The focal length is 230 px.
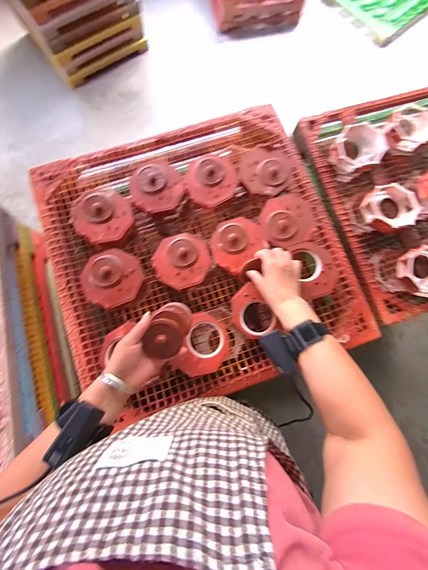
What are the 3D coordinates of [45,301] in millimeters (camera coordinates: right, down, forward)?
(-476, 47, 658)

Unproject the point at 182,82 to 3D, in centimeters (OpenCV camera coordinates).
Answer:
(-21.0, -135.0, 155.3)

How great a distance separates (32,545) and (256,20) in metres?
2.456

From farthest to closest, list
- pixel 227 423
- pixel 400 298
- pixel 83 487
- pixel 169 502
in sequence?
1. pixel 400 298
2. pixel 227 423
3. pixel 83 487
4. pixel 169 502

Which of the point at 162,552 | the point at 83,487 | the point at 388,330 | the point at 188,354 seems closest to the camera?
the point at 162,552

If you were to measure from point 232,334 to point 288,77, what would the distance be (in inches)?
79.20

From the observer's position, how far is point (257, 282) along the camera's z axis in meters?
0.449

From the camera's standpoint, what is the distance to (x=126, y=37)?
4.631 feet

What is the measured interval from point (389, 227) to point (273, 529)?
0.641 meters

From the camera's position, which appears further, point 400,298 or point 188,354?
point 400,298

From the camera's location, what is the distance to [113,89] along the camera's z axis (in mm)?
1517

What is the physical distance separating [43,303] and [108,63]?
1646 millimetres

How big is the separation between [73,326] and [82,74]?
1.718 meters

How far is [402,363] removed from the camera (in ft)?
4.657

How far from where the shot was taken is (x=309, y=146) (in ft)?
2.108

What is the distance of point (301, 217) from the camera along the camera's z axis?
0.508 metres

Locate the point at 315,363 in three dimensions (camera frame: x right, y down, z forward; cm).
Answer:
(14.3, 11.1, 32.9)

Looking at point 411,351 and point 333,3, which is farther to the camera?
point 333,3

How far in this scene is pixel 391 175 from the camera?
0.638 meters

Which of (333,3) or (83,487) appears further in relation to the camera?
(333,3)

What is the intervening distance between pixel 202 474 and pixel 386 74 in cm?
246.2

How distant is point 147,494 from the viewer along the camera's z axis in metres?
0.179

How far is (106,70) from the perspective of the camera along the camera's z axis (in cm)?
148.3
